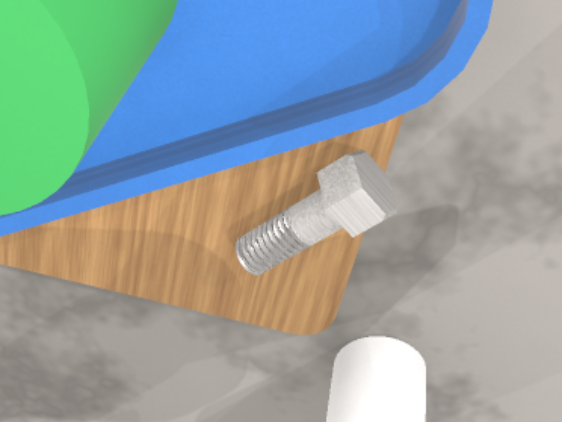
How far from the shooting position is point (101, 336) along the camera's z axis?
0.225m

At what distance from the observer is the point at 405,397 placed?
0.639 ft

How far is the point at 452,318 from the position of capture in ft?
0.666

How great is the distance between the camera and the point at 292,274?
19.9 centimetres

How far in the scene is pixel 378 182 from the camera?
171 mm

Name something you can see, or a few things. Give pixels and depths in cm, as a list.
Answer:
- bolt (333, 207): 16.5 cm

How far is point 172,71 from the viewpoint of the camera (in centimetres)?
16.7
